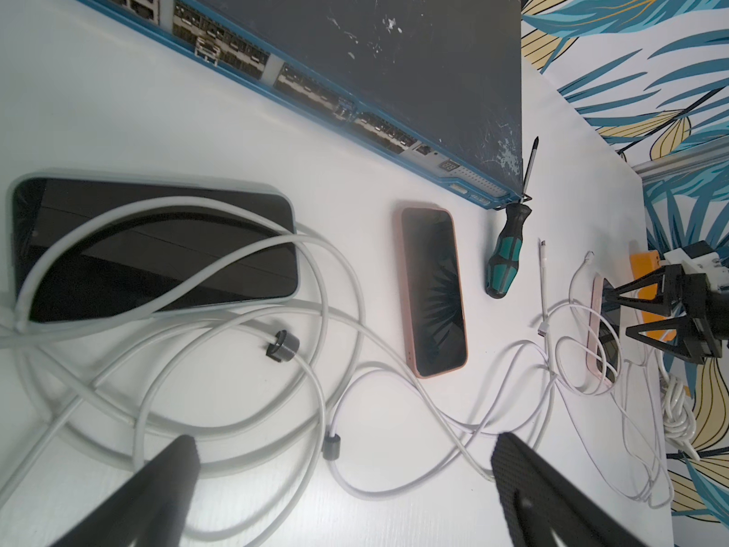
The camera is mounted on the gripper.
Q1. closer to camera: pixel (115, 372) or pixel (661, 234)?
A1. pixel (115, 372)

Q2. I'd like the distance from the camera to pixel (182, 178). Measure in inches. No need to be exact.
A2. 7

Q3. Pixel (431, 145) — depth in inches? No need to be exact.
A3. 11

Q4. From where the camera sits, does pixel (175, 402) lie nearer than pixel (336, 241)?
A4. Yes.

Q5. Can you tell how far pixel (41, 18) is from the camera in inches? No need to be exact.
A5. 6

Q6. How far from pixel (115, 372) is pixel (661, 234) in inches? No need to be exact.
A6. 39

